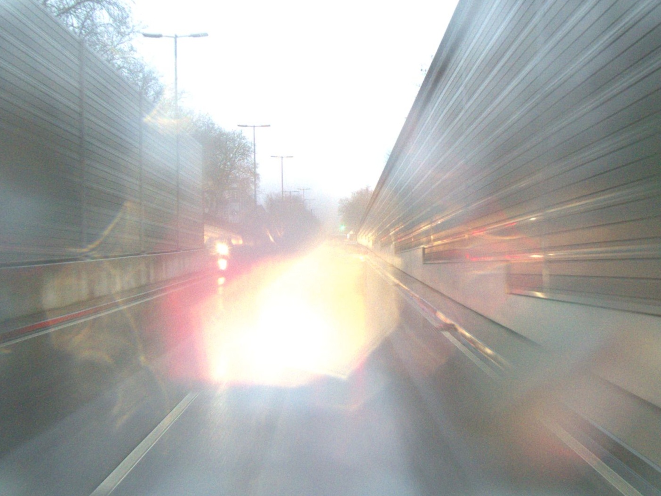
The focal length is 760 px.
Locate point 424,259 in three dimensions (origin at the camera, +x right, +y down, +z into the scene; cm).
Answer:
(299, 36, 2425)

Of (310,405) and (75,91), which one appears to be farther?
(75,91)

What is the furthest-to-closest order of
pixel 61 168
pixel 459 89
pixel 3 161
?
pixel 459 89, pixel 61 168, pixel 3 161

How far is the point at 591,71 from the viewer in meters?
8.07

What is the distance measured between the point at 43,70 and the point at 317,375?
9111 millimetres

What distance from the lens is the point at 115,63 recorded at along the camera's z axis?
63.0 feet

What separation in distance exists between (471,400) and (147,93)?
674 inches

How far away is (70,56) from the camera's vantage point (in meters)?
16.2

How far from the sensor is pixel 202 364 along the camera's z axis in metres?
9.45

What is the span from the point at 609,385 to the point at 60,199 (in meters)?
11.8

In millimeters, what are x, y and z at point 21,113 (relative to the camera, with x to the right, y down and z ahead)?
(-5495, -2293, 13632)

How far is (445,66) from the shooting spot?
18689 mm

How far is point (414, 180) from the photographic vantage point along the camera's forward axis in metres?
27.3

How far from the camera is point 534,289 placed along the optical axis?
421 inches

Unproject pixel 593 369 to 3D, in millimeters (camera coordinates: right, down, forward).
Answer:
(2822, 1234, 8091)

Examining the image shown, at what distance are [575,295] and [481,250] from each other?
576 cm

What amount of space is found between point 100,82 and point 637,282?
47.7 ft

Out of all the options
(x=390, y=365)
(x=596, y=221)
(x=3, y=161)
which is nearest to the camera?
(x=596, y=221)

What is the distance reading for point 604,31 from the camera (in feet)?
25.0

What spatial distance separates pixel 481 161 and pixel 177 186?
1454 cm

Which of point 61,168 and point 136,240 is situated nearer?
point 61,168

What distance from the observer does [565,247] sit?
922 cm
